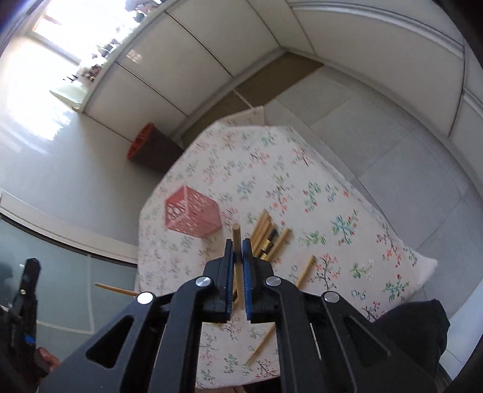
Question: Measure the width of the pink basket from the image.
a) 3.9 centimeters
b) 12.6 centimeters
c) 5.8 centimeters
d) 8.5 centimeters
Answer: b

